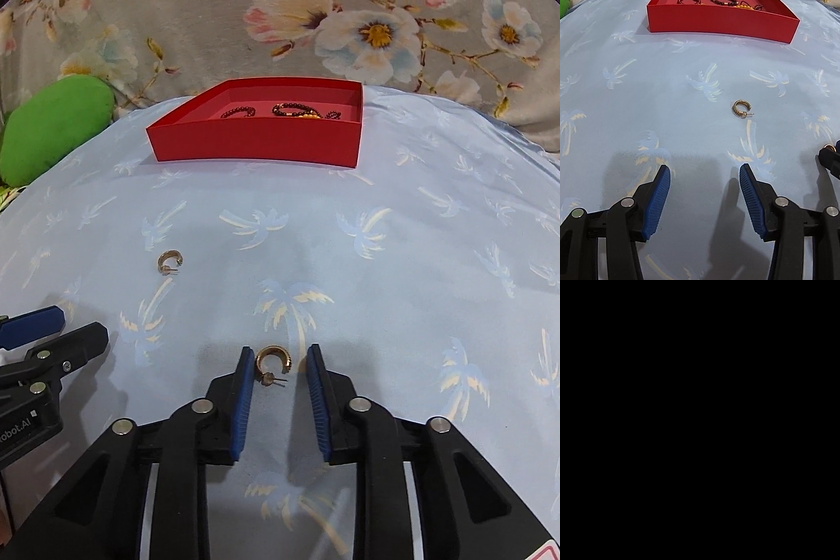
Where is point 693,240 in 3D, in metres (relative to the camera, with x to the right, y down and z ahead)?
(-0.005, 0.072, 0.112)

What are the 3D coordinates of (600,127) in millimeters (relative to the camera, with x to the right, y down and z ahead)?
(-95, -10, 150)

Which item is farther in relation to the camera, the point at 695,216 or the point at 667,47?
the point at 667,47

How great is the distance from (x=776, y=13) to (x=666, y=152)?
34.8 centimetres

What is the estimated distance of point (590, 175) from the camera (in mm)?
128

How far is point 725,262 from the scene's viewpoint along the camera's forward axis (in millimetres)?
104

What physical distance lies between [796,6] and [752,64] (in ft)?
1.24

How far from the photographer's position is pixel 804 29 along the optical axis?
28.7 cm

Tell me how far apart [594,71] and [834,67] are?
0.37m

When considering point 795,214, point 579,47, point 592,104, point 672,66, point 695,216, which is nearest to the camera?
point 795,214

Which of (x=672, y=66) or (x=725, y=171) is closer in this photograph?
(x=725, y=171)

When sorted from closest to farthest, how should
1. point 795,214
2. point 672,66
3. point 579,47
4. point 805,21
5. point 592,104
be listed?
point 795,214 → point 592,104 → point 672,66 → point 579,47 → point 805,21

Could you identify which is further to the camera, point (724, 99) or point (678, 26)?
point (678, 26)

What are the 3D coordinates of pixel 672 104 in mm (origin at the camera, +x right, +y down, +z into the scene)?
(-27, -33, 166)

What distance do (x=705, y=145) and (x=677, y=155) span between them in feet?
0.08

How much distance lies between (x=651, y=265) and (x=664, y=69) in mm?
192

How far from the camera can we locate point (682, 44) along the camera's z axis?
0.704 feet

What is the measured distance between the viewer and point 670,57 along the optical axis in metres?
0.20

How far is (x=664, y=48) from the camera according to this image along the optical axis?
20.9 cm

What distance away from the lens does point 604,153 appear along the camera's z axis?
0.453 ft

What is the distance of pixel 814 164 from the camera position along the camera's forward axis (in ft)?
0.46

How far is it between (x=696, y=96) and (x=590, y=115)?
11.2 cm

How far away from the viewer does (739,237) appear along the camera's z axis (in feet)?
0.37
